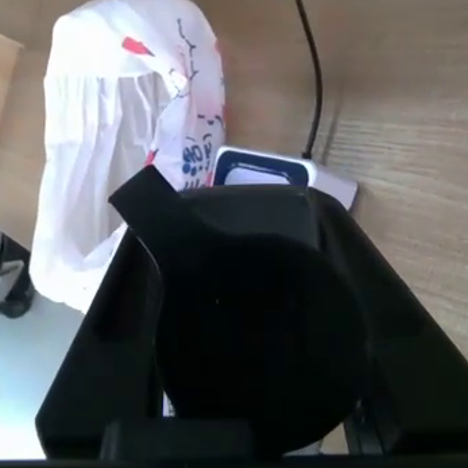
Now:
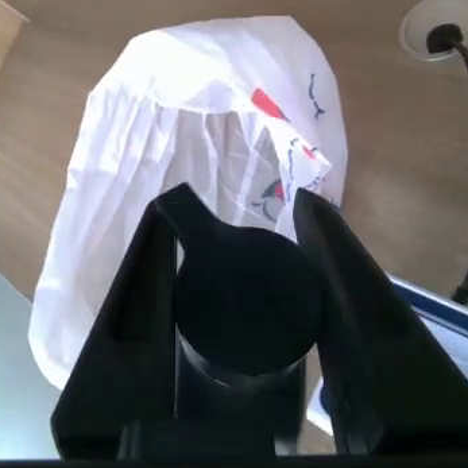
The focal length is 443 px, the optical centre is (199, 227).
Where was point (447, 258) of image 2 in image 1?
[301, 135]
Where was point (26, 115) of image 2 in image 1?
[29, 119]
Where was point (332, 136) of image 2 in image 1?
[206, 64]
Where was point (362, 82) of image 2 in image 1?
[240, 21]
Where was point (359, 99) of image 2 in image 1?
[239, 34]
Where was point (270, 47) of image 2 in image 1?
[134, 6]
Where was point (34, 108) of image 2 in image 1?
[34, 112]
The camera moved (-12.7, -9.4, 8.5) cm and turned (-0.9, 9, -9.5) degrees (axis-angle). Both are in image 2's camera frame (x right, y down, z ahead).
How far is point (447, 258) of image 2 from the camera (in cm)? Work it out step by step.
Match in image 1: (301, 135)
Lens distortion: small
Corrected for the turn = (301, 135) rotated by (0.9, -9, 9.5) degrees = (244, 142)
Parallax in x = 244 - 447 = -203 px
Pixels from centre = 244 - 199 = 45 px
Depth = (focal length * move right - pixels from centre * move ahead) / parallax = (443 * (-12.7) - 45 * 8.5) / (-203) = (-5626.1 - 382.5) / (-203) = -6008.6 / (-203) = 29.6 cm
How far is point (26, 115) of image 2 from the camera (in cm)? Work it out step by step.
Match in image 1: (29, 119)
Lens distortion: small
Corrected for the turn = (29, 119) rotated by (0.9, -9, 9.5) degrees = (-34, 69)
Parallax in x = -34 - 26 = -60 px
Pixels from centre = -34 - 199 = -233 px
Depth = (focal length * move right - pixels from centre * move ahead) / parallax = (443 * (-12.7) - (-233) * 8.5) / (-60) = (-5626.1 - (-1980.5)) / (-60) = -3645.6 / (-60) = 60.8 cm
